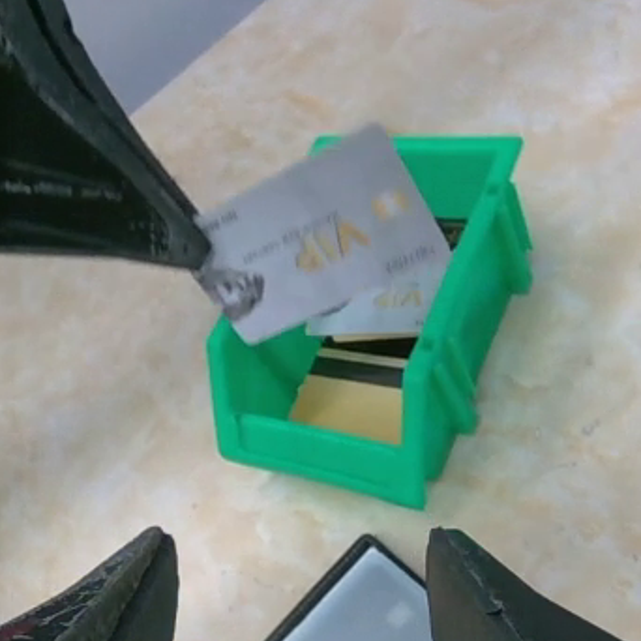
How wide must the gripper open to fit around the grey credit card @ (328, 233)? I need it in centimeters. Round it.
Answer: 5
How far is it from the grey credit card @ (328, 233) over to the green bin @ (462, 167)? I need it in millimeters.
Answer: 168
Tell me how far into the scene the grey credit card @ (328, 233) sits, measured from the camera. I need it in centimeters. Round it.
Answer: 27
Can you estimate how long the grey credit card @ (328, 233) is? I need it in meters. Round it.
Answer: 0.08
